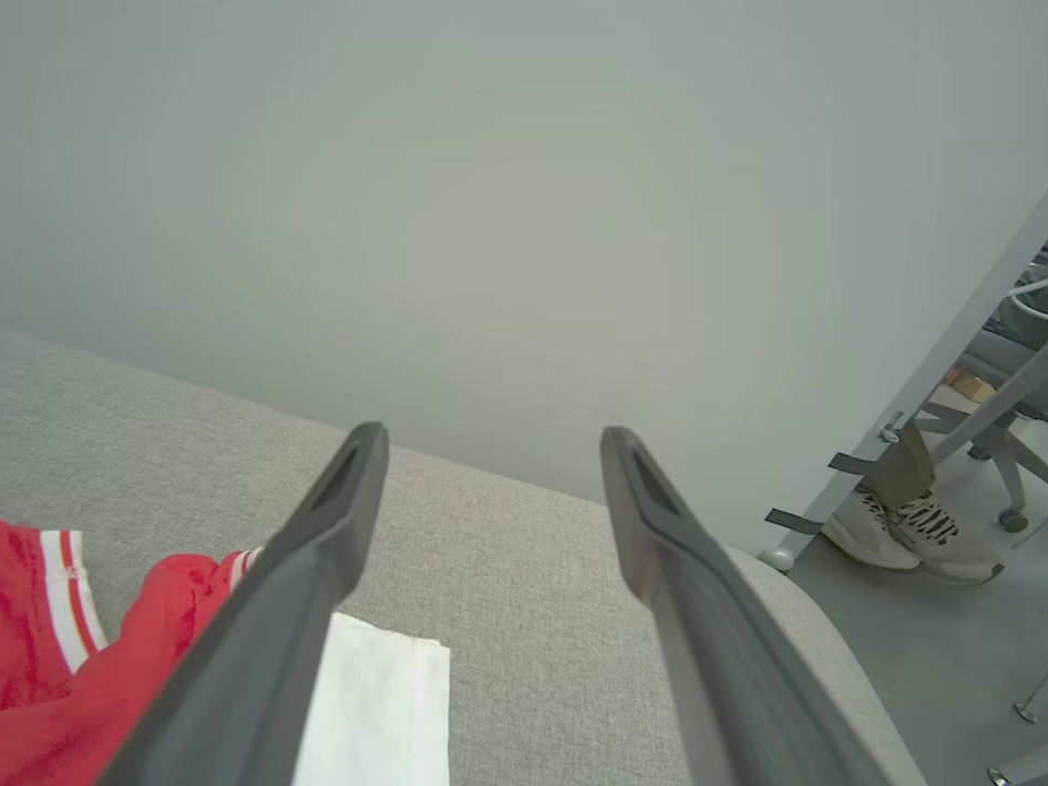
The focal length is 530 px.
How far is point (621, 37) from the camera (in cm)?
42.8
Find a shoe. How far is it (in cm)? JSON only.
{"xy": [959, 560], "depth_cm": 101.5}
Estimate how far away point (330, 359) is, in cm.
61.0
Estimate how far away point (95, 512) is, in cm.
26.9
